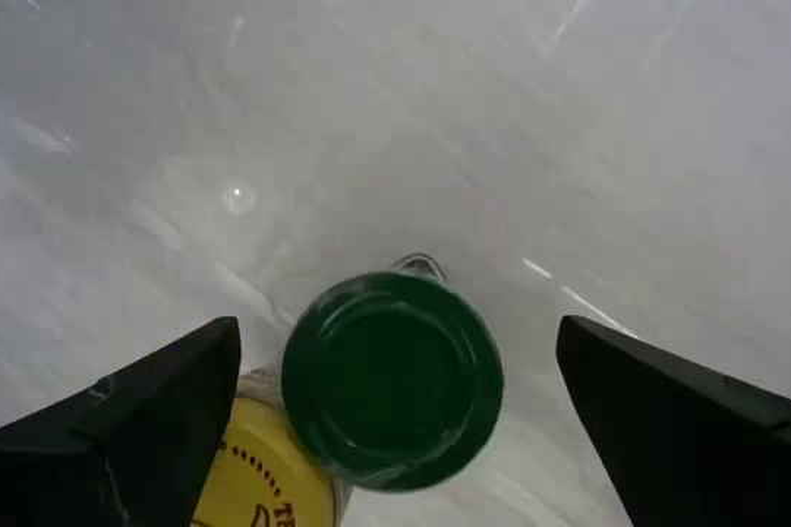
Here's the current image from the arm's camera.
Input: Is 6.6 centimetres more than the distance from the fingertips to the yellow lid at (265, 469)?
Output: Yes
Input: The green lid at (391, 376) sideways from the fingers: how far?
Output: Roughly 0.5 centimetres to the left.
